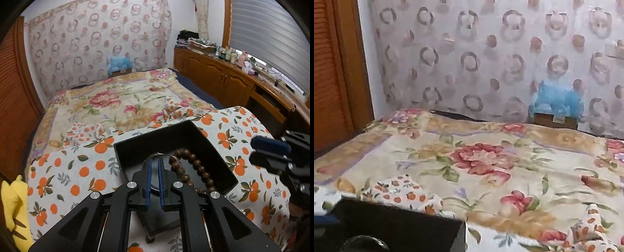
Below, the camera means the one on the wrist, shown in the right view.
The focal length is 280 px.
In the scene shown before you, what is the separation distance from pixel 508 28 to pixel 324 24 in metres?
1.236

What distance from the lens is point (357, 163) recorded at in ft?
3.153

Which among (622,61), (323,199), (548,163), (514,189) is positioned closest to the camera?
(323,199)

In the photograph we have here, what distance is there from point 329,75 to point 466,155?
0.734 meters

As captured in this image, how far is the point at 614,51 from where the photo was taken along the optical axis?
1.726 meters

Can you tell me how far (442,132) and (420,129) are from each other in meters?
0.110

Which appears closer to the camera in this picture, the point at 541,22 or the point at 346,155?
the point at 346,155

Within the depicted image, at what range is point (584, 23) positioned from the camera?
5.738 feet

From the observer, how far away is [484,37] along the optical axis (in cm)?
198.0

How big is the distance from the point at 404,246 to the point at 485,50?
1904mm

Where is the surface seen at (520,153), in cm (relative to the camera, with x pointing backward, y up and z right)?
(-114.5, -10.5, 21.4)

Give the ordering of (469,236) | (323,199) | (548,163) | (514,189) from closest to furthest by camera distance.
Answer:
(469,236) < (323,199) < (514,189) < (548,163)

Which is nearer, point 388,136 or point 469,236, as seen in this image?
point 469,236

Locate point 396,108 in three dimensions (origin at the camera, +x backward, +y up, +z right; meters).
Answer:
(-2.351, 0.161, -0.613)

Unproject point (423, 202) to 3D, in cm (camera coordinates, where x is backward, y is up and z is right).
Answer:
(-74.5, -21.1, -12.7)

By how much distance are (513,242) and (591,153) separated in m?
1.024

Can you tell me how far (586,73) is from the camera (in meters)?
1.855

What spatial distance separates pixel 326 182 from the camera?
80.9 centimetres

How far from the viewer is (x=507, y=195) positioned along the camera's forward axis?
84.1cm

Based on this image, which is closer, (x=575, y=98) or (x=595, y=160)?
(x=595, y=160)

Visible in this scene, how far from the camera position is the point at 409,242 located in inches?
9.22

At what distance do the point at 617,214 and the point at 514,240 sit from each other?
26.02 inches

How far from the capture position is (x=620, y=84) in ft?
5.799
